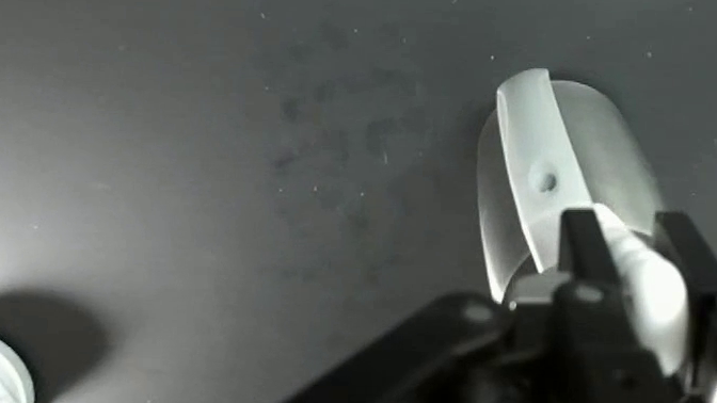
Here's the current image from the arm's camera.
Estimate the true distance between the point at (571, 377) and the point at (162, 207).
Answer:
About 17.8 in
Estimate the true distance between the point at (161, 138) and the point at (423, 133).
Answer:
About 6.3 in
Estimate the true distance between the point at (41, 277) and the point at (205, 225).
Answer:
About 4.6 in
